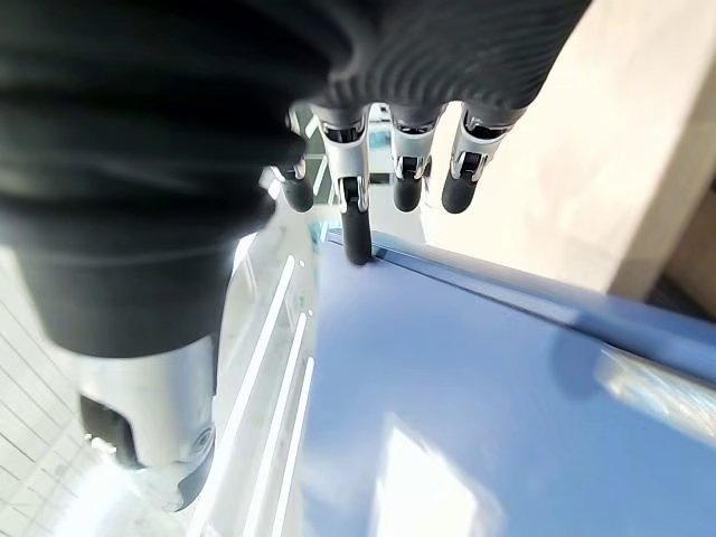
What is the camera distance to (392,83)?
74 mm

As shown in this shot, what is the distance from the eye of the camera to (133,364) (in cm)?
6.5

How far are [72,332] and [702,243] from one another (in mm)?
243

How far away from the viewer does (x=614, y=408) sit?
8.8 centimetres

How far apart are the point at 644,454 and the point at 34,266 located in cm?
12.5

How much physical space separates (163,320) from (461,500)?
113 millimetres

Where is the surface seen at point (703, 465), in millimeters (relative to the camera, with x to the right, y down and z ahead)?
(74, 37, 70)

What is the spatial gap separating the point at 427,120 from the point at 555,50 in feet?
0.18

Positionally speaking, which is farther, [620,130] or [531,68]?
[620,130]

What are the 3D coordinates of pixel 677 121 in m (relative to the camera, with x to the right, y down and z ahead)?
(0.127, -0.062, 0.130)

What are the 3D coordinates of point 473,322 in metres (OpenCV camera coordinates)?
(0.047, 0.013, 0.124)

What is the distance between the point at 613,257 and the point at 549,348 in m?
0.09

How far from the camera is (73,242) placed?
5.0cm

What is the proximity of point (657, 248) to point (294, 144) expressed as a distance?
186 millimetres

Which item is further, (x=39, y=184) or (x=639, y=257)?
(x=639, y=257)

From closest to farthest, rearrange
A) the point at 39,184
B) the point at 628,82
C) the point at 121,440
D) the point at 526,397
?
the point at 39,184 < the point at 121,440 < the point at 526,397 < the point at 628,82

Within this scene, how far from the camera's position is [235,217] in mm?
62

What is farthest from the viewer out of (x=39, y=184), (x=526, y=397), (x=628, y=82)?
(x=628, y=82)

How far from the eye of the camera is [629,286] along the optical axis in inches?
6.97

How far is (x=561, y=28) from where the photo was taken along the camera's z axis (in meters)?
0.07

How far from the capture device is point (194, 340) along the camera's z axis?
2.82 inches

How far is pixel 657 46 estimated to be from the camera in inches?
5.34

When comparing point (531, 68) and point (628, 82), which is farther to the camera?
point (628, 82)
